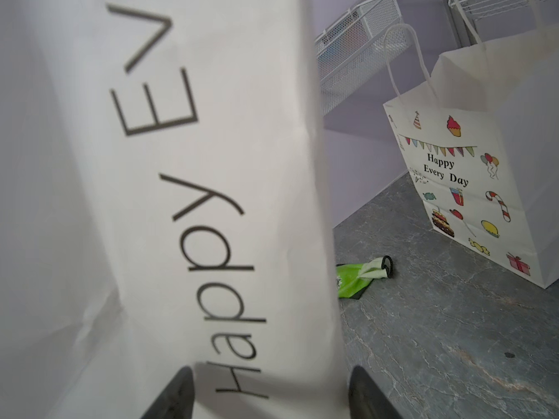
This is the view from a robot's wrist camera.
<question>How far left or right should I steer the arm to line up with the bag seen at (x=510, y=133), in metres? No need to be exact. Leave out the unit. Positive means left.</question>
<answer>-0.25</answer>
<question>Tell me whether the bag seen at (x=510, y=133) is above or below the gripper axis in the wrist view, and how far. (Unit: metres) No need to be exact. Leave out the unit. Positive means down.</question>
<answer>-0.04</answer>
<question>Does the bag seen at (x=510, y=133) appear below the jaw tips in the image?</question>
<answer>no</answer>
